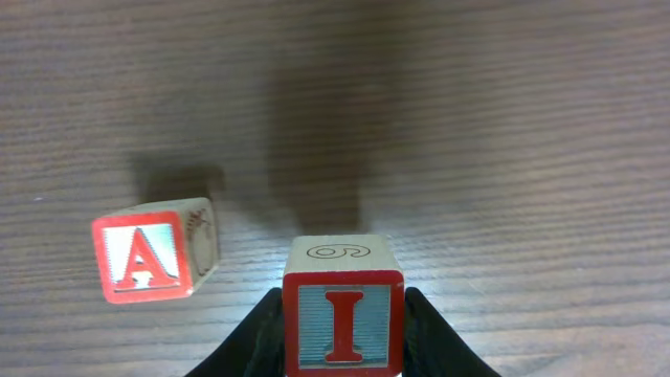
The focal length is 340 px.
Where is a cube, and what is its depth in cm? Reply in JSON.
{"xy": [342, 292], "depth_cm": 8.1}
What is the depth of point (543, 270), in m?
0.149
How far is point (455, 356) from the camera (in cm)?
6.2
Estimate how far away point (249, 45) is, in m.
0.134
